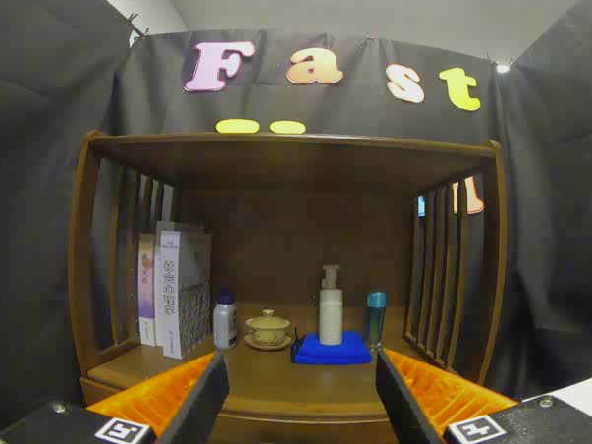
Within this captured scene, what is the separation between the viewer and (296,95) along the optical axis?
110.1 centimetres

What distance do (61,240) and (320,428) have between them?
0.974m

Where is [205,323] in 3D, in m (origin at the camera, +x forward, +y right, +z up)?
(0.603, -0.183, -0.235)

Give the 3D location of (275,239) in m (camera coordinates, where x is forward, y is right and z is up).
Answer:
(0.688, -0.044, -0.042)

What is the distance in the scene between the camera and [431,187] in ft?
1.806

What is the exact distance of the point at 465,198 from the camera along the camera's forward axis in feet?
1.416

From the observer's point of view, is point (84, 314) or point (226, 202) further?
point (226, 202)

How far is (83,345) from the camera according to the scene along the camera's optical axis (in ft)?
1.145

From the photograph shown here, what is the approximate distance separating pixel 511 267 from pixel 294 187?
92.3 cm

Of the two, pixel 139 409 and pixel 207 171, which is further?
pixel 207 171

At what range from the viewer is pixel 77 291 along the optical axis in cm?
34.8

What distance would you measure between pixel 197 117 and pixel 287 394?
3.505ft

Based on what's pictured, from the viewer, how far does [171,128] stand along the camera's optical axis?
1.087 metres

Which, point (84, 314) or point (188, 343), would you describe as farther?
point (188, 343)

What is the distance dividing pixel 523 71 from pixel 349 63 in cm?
79.0

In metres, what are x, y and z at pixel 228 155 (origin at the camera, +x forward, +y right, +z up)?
(0.417, -0.091, 0.102)

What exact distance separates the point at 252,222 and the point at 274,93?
686 millimetres

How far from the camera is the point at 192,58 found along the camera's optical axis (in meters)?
1.148

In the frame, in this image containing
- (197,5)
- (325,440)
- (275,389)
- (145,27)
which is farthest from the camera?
(197,5)

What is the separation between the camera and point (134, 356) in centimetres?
45.4

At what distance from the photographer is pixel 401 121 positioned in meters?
1.072

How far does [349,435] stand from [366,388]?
105 mm

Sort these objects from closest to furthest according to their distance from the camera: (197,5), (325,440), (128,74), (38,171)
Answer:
(325,440)
(38,171)
(128,74)
(197,5)
